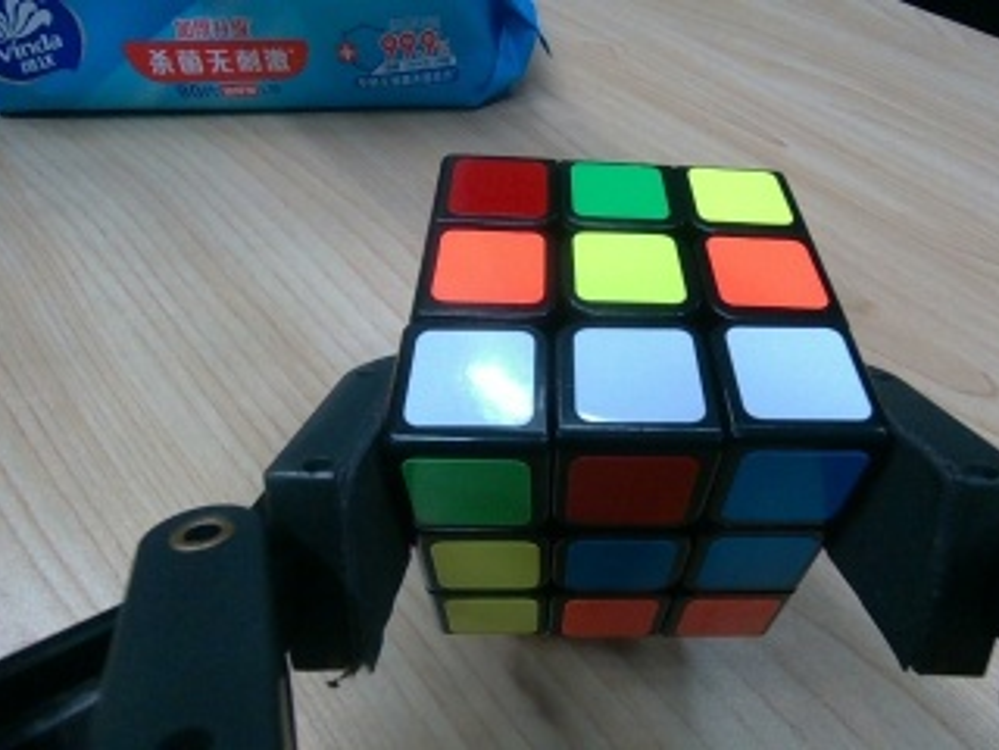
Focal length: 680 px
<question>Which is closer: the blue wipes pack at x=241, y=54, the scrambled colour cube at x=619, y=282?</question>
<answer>scrambled colour cube</answer>
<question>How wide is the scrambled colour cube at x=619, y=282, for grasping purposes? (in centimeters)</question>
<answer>5.2</answer>
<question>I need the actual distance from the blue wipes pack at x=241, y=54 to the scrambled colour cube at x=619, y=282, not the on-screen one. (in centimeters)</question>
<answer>22.0</answer>
